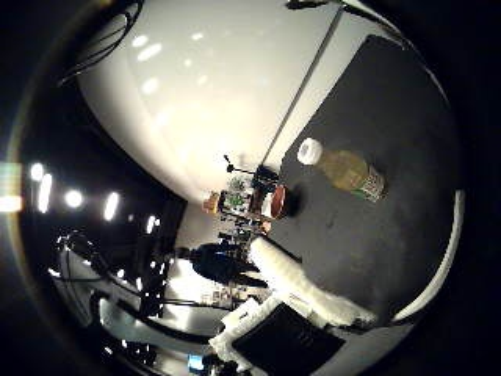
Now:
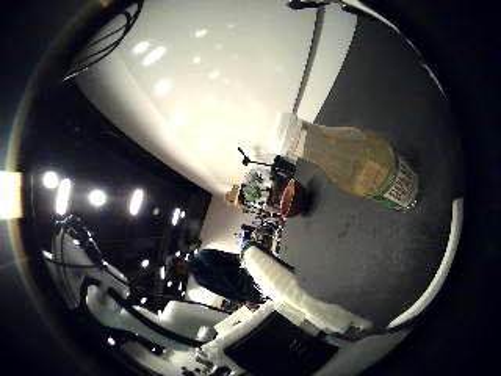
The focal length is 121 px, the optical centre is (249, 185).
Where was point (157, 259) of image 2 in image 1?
[132, 270]
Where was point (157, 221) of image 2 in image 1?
[131, 229]
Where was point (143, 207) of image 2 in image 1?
[117, 212]
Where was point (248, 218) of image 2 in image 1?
[224, 226]
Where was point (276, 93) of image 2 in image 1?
[268, 108]
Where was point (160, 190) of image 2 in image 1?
[135, 195]
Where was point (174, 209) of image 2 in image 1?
[149, 216]
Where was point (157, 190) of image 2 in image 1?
[132, 194]
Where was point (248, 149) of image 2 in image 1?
[232, 157]
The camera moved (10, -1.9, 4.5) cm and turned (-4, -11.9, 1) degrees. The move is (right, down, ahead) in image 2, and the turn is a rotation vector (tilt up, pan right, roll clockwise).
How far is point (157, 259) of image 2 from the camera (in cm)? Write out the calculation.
Same point in image 1: (132, 270)
Lens distortion: too large to triangulate
Depth by eye ≈ 311.1 cm
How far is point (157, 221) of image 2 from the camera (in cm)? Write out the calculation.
Same point in image 1: (131, 229)
Lens distortion: too large to triangulate
Depth by eye ≈ 327.6 cm
